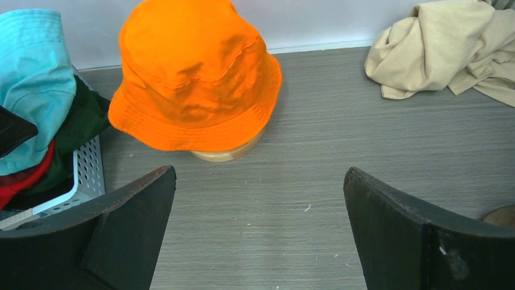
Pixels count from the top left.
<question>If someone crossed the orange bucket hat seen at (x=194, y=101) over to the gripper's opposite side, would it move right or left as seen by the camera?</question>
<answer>right</answer>
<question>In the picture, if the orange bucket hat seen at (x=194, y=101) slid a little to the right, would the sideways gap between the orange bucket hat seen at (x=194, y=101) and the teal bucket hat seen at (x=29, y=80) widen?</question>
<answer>yes</answer>
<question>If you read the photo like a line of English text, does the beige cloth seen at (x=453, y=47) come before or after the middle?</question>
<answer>after</answer>
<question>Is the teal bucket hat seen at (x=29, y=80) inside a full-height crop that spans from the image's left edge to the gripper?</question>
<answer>yes</answer>
